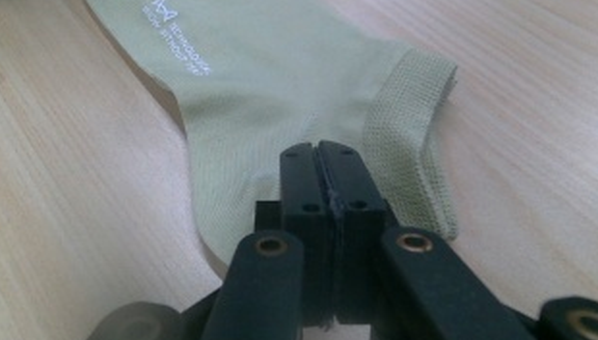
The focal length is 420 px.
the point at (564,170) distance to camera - 0.145 metres
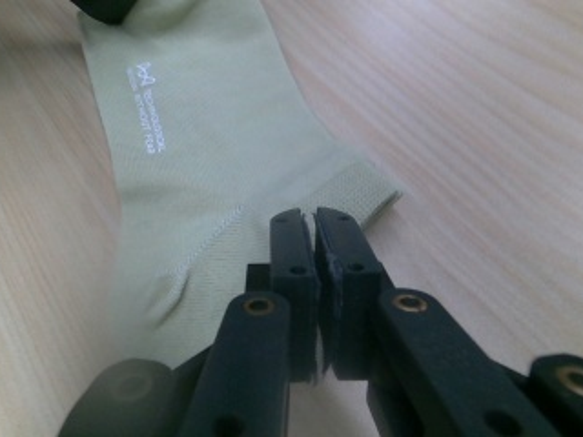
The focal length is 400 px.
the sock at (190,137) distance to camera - 0.152 metres
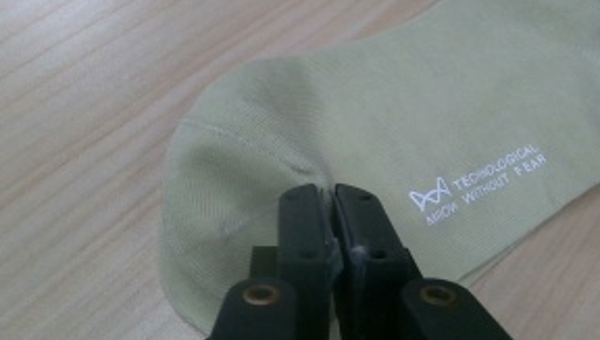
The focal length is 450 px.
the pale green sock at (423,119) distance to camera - 0.131 metres
